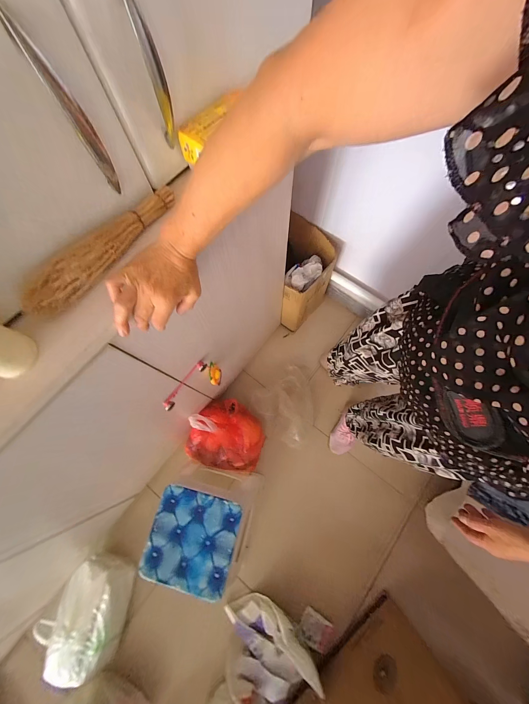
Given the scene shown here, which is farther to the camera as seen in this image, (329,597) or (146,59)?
(329,597)

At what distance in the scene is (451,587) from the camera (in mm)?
1232

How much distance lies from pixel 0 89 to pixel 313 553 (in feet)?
4.678

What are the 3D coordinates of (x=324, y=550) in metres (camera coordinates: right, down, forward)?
(0.251, 0.833, 1.059)

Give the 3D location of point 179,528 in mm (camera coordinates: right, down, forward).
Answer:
(-235, 490, 700)

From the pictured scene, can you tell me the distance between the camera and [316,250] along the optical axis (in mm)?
963

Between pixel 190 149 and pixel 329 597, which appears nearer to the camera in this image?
pixel 190 149

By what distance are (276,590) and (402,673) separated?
0.403 m

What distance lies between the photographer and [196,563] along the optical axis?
67.3 centimetres

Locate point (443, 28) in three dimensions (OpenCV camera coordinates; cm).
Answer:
(8.4, -15.1, 11.8)

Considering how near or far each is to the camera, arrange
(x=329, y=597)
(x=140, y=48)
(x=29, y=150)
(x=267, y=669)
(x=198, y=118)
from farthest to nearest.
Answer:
1. (x=329, y=597)
2. (x=267, y=669)
3. (x=198, y=118)
4. (x=29, y=150)
5. (x=140, y=48)

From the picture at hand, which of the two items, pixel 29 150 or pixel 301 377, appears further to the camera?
pixel 301 377

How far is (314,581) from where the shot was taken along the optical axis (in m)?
0.957

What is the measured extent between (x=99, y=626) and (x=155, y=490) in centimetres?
38.1

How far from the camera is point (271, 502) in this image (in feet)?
3.591

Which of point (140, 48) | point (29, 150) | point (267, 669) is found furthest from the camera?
point (267, 669)

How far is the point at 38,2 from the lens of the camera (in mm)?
209

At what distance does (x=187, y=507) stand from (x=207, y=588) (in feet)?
0.641

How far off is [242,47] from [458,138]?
463 mm

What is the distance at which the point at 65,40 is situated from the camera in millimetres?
232

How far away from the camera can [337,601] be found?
3.092 feet

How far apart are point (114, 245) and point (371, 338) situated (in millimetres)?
449

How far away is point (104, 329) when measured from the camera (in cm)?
33.8
